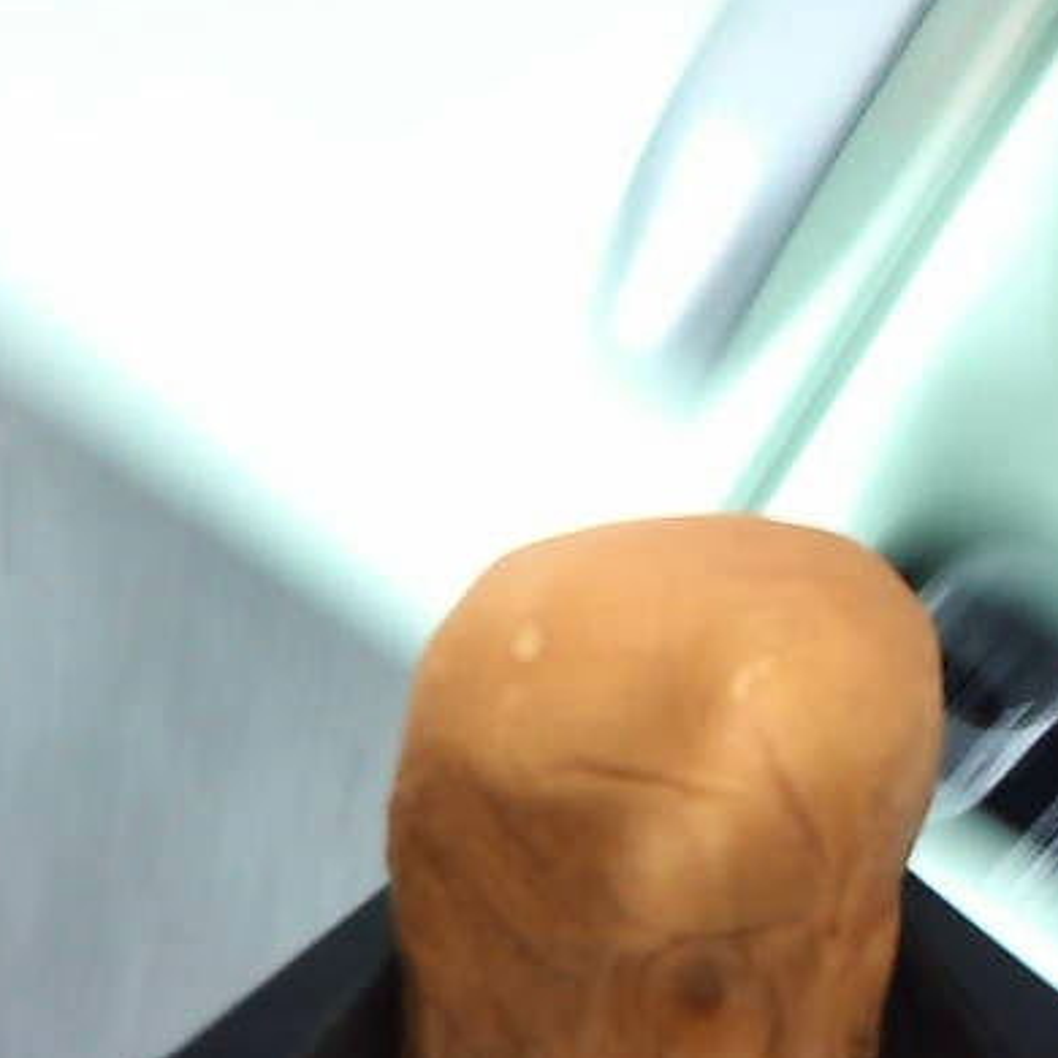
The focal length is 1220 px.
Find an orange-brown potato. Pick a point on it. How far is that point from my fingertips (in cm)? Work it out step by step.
Where the fingertips would meet: at (650, 907), depth ≈ 12.3 cm
Orange-brown potato: at (663, 779), depth ≈ 8.7 cm
Ahead = object depth − fingertip depth = 8.7 − 12.3 = -3.6 cm
Right of the fingertips ≈ 0.1 cm
Down from the fingertips ≈ -1.8 cm
Total distance = √(ahead² + right² + down²) = √((-3.6)² + 0.1² + (-1.8)²) = 4.0 cm
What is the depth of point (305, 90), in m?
0.209
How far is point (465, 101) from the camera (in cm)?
20.5
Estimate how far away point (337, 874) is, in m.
0.312
